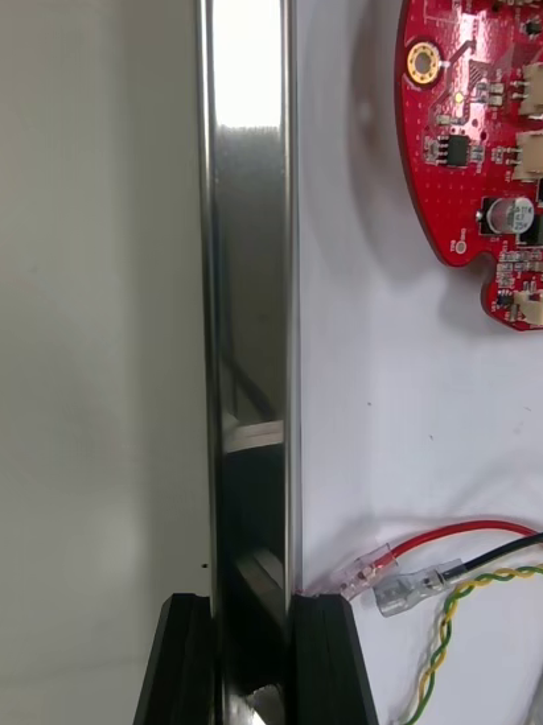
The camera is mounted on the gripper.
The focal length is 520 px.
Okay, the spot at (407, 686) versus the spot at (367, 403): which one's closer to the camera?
the spot at (367, 403)
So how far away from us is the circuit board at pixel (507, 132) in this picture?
11.5cm
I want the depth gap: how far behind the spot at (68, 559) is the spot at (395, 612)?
2.1cm
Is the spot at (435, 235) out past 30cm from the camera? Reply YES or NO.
NO
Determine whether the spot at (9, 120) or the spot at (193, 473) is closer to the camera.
the spot at (9, 120)
